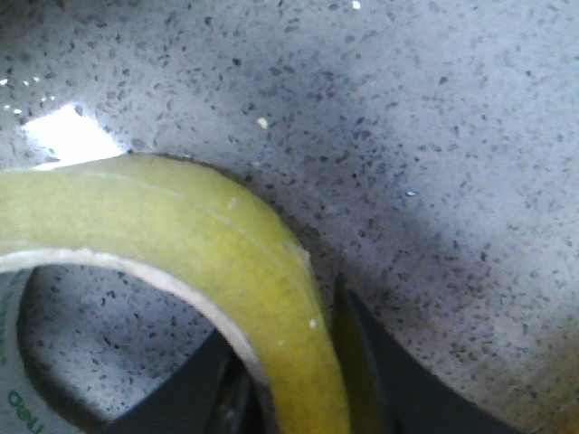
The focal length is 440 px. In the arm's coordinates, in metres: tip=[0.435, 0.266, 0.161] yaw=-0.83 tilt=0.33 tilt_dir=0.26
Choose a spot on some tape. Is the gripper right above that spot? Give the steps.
Tape: at (164, 221)
Where the gripper would land: (298, 328)
Gap right in the image: about -0.029 m
Gap up in the image: about 0.032 m
Image right, in the arm's axes = (cos(yaw), sin(yaw)) = (cos(-0.83), sin(-0.83)) = (0.675, -0.738)
Image up, in the arm's axes = (-sin(yaw), cos(yaw)) = (0.738, 0.675)
Move = gap right * image right + gap up * image up = -0.029 * (0.675, -0.738) + 0.032 * (0.738, 0.675) = (0.004, 0.043) m
Goal = tip + move = (0.435, 0.266) + (0.004, 0.043) = (0.439, 0.309) m
Length of the move = sqrt(0.004^2 + 0.043^2) = 0.043 m
Lined up (within 0.02 m)? 0.043 >= 0.02, so no
